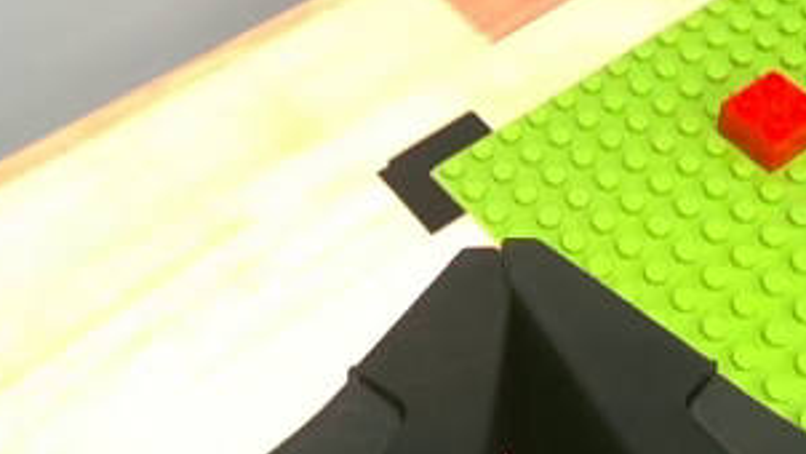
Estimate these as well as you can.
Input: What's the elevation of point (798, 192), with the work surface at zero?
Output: 0mm
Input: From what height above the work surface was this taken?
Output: 365mm
